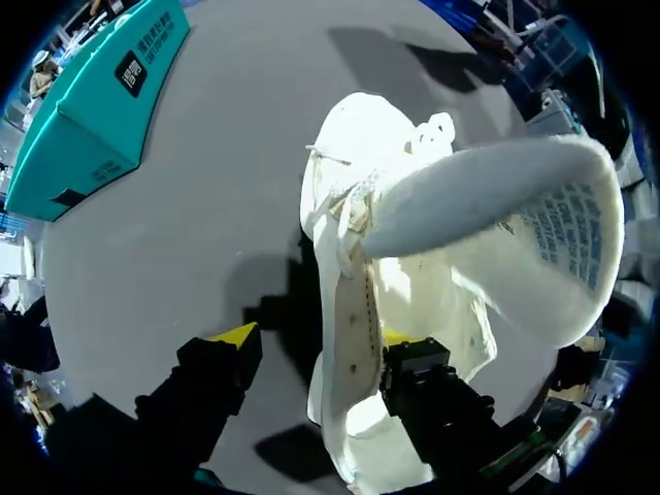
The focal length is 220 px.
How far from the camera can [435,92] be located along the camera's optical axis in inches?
8.06

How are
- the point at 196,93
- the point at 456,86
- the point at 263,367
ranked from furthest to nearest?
the point at 456,86
the point at 196,93
the point at 263,367

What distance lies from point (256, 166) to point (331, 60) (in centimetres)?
18.0

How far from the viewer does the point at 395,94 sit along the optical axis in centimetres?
19.9

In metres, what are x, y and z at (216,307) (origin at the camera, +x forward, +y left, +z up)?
(0.165, 0.091, -0.052)

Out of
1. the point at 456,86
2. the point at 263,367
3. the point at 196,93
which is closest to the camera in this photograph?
the point at 263,367

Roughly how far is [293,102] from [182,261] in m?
0.190

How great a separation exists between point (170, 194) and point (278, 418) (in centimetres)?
24.0

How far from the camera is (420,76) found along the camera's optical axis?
20.7 centimetres

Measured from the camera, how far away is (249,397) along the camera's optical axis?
15.7cm

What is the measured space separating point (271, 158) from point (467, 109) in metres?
0.268

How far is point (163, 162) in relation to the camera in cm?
17.5

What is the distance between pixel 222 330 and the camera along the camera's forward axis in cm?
16.3

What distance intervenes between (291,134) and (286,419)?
269 millimetres

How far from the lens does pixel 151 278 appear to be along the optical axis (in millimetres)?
162

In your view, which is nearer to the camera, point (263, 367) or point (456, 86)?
point (263, 367)

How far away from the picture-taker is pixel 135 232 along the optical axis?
166 mm

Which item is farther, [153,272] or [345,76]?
[345,76]

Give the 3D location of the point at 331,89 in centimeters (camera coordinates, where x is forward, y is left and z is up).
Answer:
(19.4, -0.9, 17.3)

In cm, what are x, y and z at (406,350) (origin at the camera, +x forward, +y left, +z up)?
(7.8, -3.4, -4.2)

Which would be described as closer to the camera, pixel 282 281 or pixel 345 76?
pixel 282 281

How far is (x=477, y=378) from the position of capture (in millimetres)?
166
